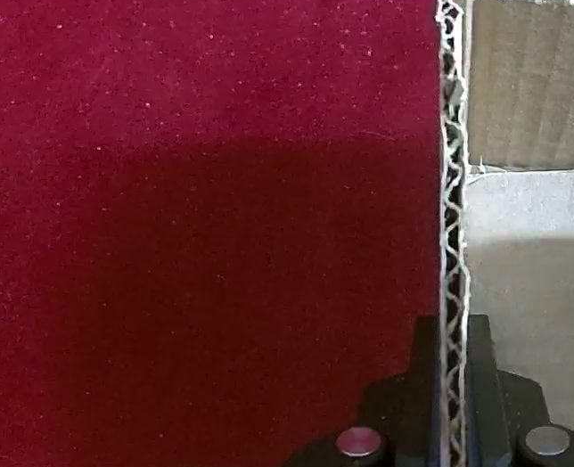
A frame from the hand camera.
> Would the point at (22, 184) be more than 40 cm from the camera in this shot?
No.
